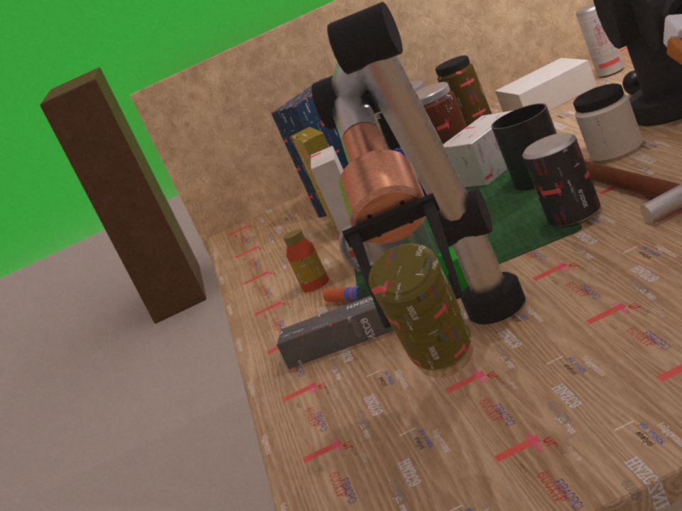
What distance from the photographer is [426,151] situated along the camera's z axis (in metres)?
1.187

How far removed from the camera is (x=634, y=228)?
54.04 inches

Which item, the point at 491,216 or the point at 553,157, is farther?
the point at 491,216

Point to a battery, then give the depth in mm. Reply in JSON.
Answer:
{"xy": [344, 294], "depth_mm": 1541}

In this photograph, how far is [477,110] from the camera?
6.859 feet

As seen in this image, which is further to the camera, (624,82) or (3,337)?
(3,337)

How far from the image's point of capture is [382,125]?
2168mm

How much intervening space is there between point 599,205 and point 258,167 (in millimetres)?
886

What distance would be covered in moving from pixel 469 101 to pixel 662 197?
2.543 feet

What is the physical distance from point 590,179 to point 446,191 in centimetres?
31.4

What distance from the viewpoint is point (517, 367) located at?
1.166 meters

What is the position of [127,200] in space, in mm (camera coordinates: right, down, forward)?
(-791, -204, 4051)

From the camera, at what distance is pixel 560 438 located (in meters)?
1.007

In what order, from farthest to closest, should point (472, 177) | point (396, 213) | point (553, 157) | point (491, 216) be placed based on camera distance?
point (472, 177), point (491, 216), point (553, 157), point (396, 213)

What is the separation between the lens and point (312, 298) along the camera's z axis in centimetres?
162.5

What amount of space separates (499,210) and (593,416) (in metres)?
0.652

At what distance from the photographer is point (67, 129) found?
3.948m

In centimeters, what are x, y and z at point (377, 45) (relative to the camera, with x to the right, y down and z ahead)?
(3.6, -20.9, 108.5)
